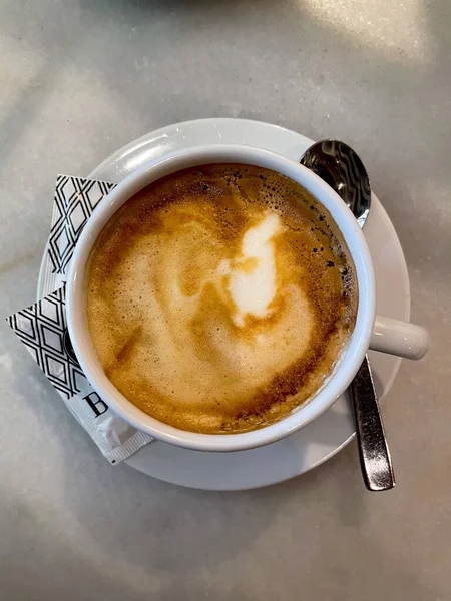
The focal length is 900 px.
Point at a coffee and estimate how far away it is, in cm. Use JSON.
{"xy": [219, 298], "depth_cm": 31.4}
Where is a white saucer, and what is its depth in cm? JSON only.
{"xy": [339, 414], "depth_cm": 34.4}
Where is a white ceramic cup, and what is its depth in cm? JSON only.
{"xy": [343, 367], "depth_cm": 30.2}
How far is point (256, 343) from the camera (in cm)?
31.3
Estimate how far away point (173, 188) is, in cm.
31.6
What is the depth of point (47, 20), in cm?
38.9
